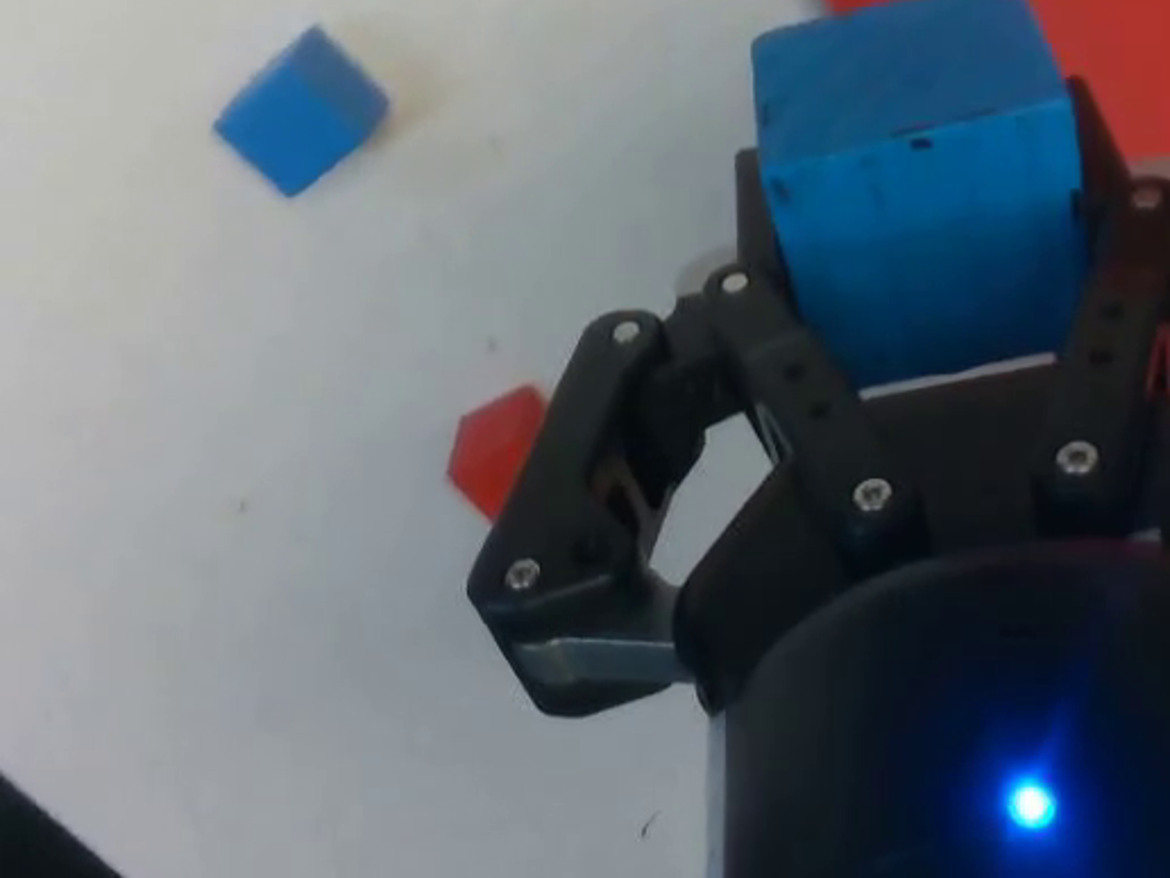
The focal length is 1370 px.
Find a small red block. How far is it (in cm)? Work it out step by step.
Pixel: (490, 445)
Edge pixels: (466, 496), (517, 389)
Apparent size = √((517 − 466)² + (496 − 389)²) = 119 px
Real size ≈ 3.8 cm
Distance = focal length × real size / apparent size = 1370 × 3.8 / 119 = 43.7 cm
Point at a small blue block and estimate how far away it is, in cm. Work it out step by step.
Pixel: (309, 107)
Edge pixels: (254, 165), (355, 64)
Apparent size = √((355 − 254)² + (165 − 64)²) = 143 px
Real size ≈ 3.9 cm
Distance = focal length × real size / apparent size = 1370 × 3.9 / 143 = 37.4 cm
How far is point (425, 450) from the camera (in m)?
0.467
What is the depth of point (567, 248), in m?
0.421
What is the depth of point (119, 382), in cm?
45.2
